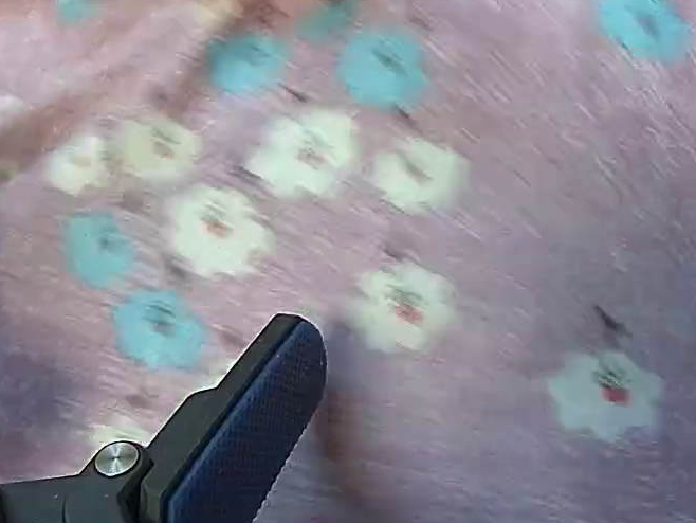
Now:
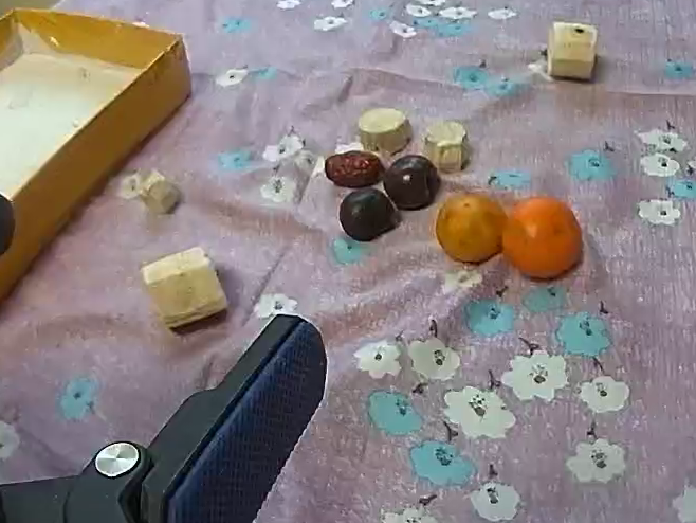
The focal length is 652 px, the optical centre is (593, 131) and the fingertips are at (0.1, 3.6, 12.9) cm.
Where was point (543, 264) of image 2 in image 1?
out of view
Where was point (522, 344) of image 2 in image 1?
[284, 97]
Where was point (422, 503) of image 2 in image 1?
[131, 402]
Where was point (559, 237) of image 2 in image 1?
out of view
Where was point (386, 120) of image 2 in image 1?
out of view
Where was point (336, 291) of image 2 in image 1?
[60, 67]
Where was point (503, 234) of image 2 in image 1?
out of view
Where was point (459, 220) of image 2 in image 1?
out of view
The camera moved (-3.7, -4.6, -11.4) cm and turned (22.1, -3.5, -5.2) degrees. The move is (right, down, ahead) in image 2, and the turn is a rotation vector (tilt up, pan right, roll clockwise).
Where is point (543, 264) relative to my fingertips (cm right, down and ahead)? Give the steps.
Same point in image 1: out of view, so can't triangulate
Depth ≈ 27.2 cm
Right of the camera = (x - centre x) * depth / focal length = (543 - 593) * 27.2 / 652 = -2.1 cm
Down from the camera = (y - centre y) * depth / focal length = (264 - 131) * 27.2 / 652 = 5.5 cm
Offset = (right, down, depth) - fingertips = (-2.1, 5.5, 27.2) - (0.1, 3.6, 12.9) = (-2.2, 1.9, 14.3) cm
Between the fingers? no
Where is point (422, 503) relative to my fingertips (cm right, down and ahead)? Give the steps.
Same point in image 1: (131, 402)
Lens distortion: too large to triangulate
Depth ≈ 19.4 cm
Right of the camera ≈ -5.9 cm
Down from the camera ≈ 12.9 cm
Offset = (right, down, depth) - fingertips = (-5.9, 12.9, 19.4) - (0.1, 3.6, 12.9) = (-6.0, 9.3, 6.5) cm
Between the fingers? no
